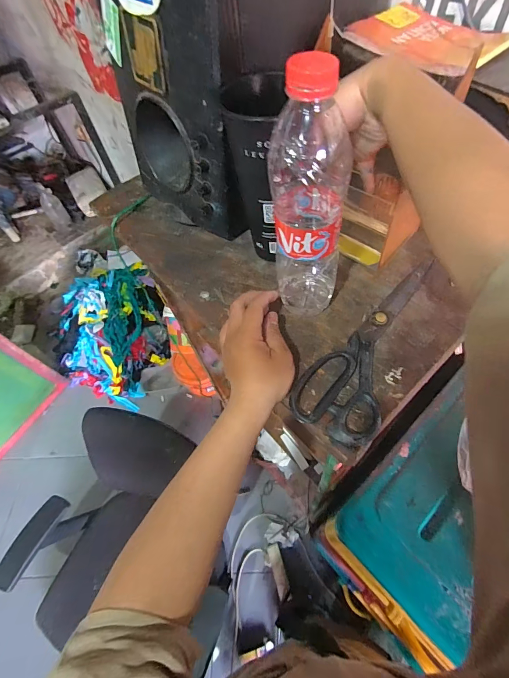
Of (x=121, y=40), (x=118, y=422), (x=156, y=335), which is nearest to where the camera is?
(x=121, y=40)

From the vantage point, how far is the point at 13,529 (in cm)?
130.3

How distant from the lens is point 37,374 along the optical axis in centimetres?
145.4

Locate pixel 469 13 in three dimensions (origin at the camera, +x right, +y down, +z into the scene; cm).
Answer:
(24.5, -36.9, 36.1)

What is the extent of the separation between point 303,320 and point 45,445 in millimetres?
1604

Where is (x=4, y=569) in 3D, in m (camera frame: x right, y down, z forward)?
(-0.685, 0.637, 0.990)

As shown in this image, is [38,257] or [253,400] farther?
[38,257]

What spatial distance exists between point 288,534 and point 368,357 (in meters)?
1.083

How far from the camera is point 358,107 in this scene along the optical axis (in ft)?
0.945

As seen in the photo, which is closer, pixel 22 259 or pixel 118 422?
pixel 118 422

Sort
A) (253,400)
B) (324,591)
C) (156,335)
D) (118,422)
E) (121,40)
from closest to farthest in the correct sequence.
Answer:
(253,400), (121,40), (118,422), (324,591), (156,335)

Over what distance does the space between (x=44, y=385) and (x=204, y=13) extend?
155.6 centimetres

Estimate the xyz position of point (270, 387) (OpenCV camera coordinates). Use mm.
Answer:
(16, 44, 311)

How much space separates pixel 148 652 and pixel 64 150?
268.1cm

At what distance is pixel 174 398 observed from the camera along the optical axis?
5.146 feet

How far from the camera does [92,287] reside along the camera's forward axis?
1.574 meters

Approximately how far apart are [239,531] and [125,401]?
73.4 cm

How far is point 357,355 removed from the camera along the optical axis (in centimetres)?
33.3

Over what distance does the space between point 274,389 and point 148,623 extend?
0.188 meters

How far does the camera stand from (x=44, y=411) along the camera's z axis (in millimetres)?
1533

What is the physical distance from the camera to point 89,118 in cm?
157.2

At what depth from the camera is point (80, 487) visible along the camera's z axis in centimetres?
132.6

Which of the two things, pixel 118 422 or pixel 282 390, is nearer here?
pixel 282 390
